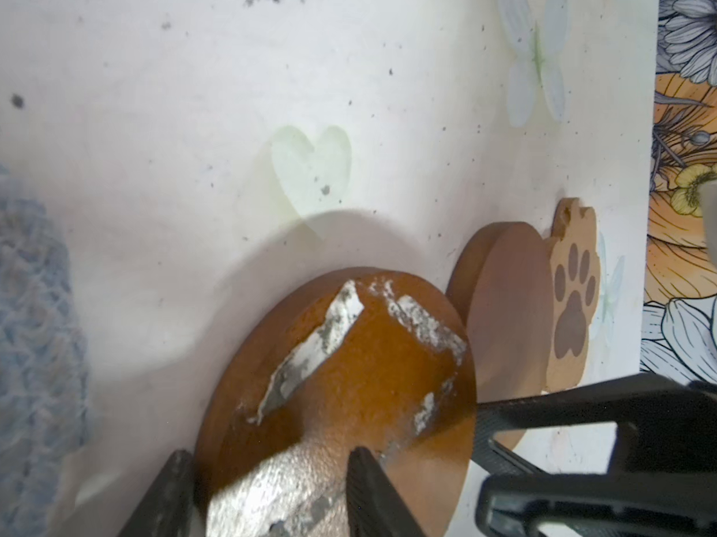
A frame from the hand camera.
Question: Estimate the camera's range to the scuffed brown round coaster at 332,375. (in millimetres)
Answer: Roughly 107 mm from the viewpoint.

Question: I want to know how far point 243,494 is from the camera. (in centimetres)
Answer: About 9.1 cm.

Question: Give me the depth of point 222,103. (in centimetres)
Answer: It's 9.2 cm away.

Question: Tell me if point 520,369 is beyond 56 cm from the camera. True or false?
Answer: False

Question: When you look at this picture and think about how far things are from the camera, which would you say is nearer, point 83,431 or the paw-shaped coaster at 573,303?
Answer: It looks like point 83,431 is nearer.

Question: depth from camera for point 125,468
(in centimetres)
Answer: Looks like 8.0 cm.

